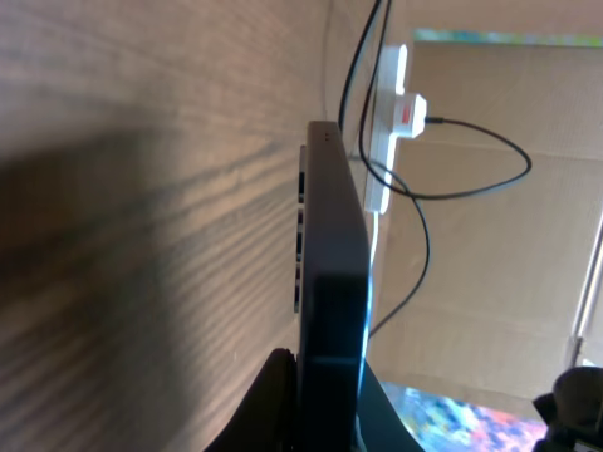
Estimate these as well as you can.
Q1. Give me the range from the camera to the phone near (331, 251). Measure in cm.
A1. 6.2 cm

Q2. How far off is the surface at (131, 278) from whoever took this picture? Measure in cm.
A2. 12.2 cm

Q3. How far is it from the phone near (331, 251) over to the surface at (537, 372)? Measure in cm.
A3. 104.5 cm

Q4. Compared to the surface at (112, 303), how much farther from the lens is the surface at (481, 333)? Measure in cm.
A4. 81.1 cm

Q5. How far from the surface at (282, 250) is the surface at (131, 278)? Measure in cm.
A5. 13.3 cm

